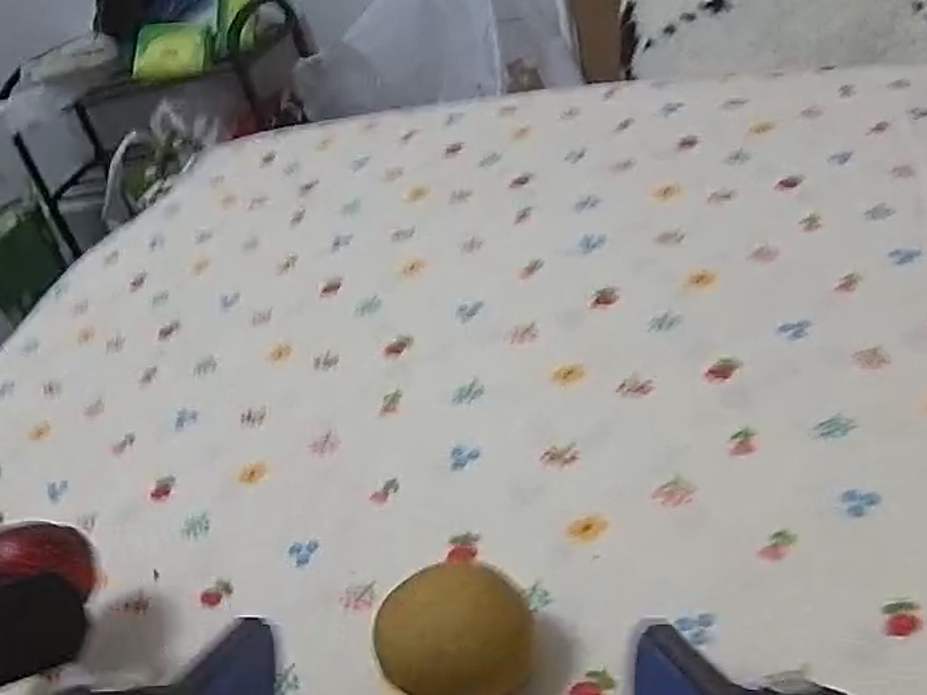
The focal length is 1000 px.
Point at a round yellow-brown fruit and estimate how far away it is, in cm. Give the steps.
Location: (456, 626)
Opposite edges: (373, 637), (533, 637)
Size in the image = 533 − 373 = 160 px
Physical size ≈ 2.7 cm
Depth = focal length × physical size ÷ size in the image = 1000 × 2.7 ÷ 160 = 16.9 cm
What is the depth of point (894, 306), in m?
0.220
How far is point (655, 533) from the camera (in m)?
0.190
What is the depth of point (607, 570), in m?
0.187
